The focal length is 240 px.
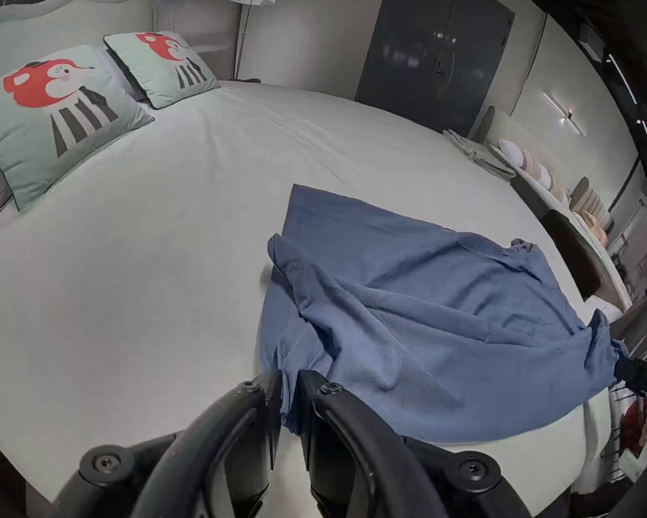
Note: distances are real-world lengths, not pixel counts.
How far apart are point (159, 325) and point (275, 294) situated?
0.11 meters

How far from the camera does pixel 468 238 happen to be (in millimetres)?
319

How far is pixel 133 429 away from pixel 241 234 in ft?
0.75

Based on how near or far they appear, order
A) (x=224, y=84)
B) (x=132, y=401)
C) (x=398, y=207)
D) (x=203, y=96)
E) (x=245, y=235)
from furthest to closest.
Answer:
(x=224, y=84) → (x=203, y=96) → (x=398, y=207) → (x=245, y=235) → (x=132, y=401)

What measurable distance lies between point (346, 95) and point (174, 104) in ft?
7.34

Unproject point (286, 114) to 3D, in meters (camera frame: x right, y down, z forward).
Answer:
(-0.097, -0.426, 0.613)

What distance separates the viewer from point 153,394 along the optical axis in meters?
0.13

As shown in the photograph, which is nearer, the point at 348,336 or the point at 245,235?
the point at 348,336

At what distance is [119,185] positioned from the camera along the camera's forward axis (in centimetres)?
27.2

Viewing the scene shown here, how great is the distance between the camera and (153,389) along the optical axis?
0.444 ft

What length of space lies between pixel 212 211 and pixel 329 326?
0.687ft

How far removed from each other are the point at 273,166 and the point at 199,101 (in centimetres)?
56.0

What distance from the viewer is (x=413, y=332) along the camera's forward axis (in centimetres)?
19.6

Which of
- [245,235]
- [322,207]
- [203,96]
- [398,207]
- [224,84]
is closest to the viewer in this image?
[245,235]

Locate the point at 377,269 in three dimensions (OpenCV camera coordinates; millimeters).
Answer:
(55, 10, 238)

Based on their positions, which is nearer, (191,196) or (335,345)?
(335,345)

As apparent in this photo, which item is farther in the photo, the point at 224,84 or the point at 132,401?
the point at 224,84

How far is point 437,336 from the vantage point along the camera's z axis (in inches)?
7.70

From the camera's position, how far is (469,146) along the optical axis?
92.9cm

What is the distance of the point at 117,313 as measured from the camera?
163 mm

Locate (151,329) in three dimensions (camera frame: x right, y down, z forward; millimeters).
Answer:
(-150, 61, 166)

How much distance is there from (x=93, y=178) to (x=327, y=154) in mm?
458

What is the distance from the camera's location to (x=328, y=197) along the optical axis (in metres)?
0.34
